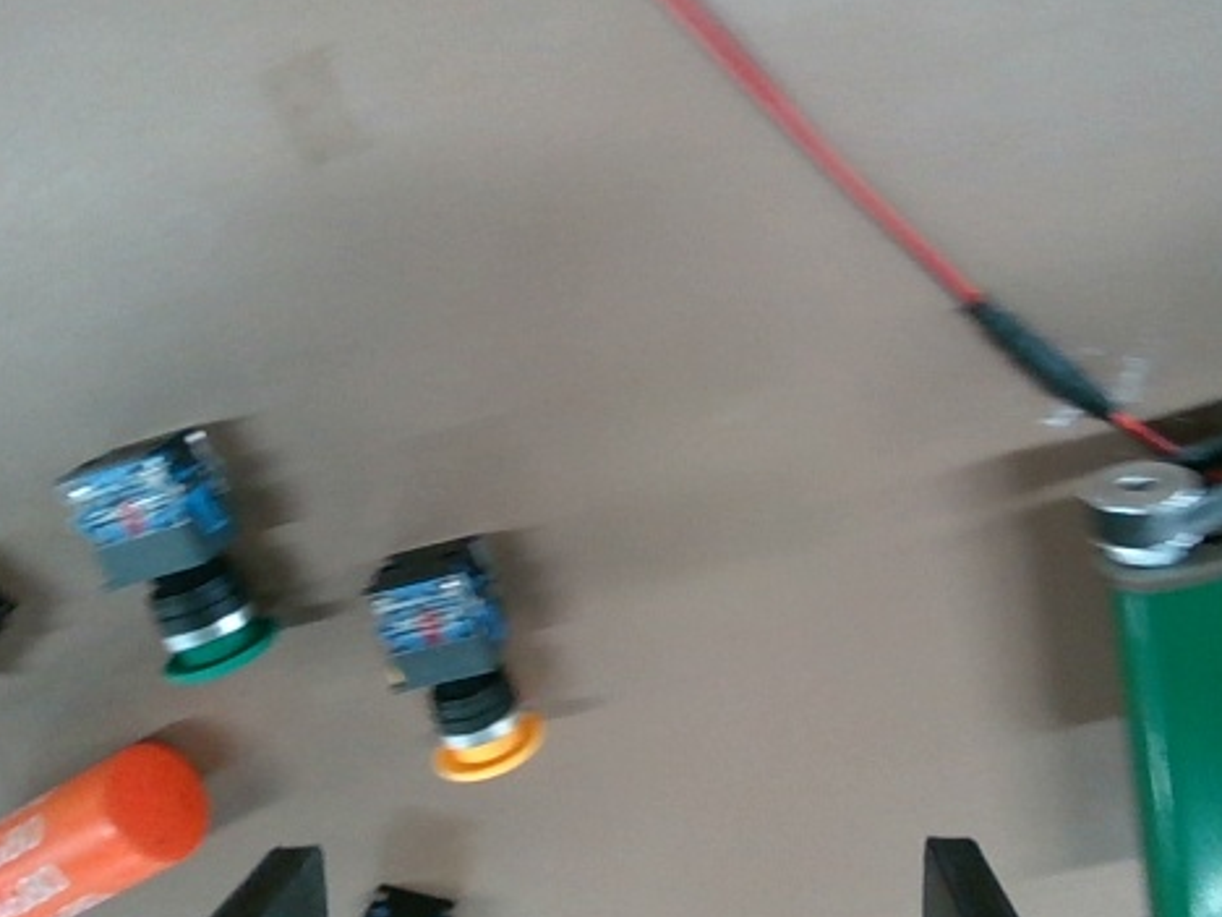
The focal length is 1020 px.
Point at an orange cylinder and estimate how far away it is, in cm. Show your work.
Pixel: (121, 821)
Opposite edges: (44, 796), (101, 899)
Apparent size = √((101 − 44)² + (899 − 796)²) = 118 px
Physical size ≈ 4.2 cm
Depth = focal length × physical size / apparent size = 1020 × 4.2 / 118 = 36.3 cm
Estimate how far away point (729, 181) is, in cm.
29.9
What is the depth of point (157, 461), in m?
0.310
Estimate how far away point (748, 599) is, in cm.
35.7
